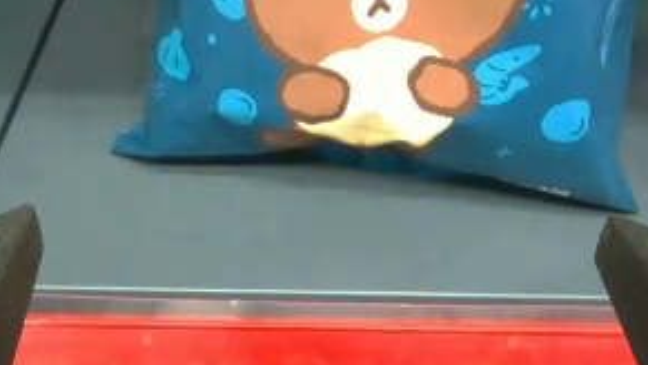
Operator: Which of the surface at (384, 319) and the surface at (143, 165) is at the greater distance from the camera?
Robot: surface at (143, 165)
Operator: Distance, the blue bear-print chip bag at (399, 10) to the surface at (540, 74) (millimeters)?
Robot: 53
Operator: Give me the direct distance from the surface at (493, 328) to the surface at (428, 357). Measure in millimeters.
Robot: 25
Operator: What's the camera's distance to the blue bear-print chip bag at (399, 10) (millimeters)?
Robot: 244
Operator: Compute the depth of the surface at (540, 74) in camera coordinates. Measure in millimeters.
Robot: 255
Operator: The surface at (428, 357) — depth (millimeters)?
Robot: 268
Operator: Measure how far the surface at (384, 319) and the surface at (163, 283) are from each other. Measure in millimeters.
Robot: 83
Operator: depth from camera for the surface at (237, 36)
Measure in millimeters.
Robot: 253
